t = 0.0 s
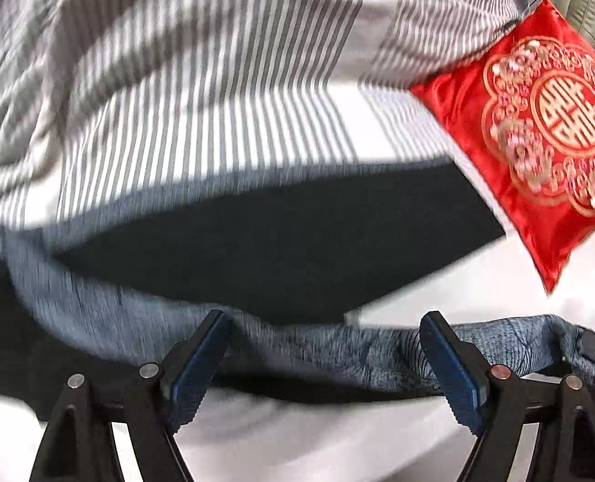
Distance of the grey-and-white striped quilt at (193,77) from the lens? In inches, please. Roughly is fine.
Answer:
about 11 inches
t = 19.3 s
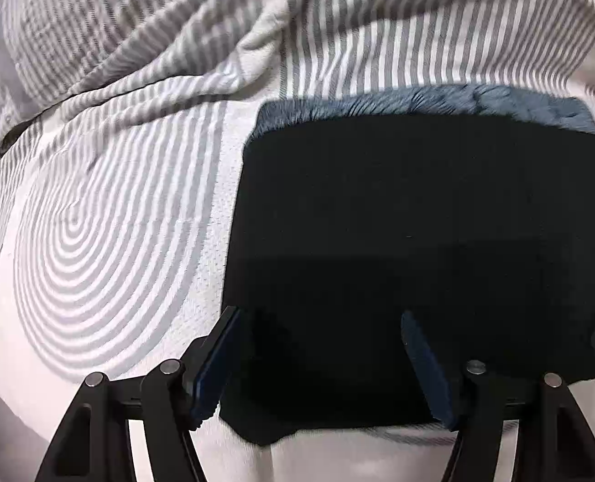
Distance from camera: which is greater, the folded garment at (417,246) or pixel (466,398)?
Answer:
the folded garment at (417,246)
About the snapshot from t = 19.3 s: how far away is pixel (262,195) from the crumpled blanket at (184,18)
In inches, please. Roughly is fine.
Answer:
about 9 inches
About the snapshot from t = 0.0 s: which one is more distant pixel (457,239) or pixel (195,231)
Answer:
pixel (457,239)
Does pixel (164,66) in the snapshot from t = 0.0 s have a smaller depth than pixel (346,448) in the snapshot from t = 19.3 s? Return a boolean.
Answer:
false
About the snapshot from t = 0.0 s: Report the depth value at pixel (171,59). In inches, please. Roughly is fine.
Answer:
about 10 inches
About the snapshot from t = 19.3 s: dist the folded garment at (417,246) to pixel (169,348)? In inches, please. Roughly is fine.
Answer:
about 7 inches
